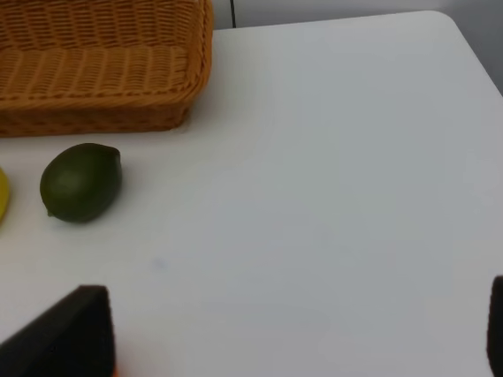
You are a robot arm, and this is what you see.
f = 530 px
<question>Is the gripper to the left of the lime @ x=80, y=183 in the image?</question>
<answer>nope</answer>
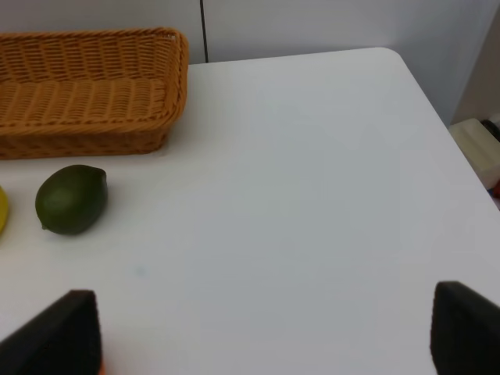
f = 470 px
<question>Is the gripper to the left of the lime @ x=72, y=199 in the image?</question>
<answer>nope</answer>
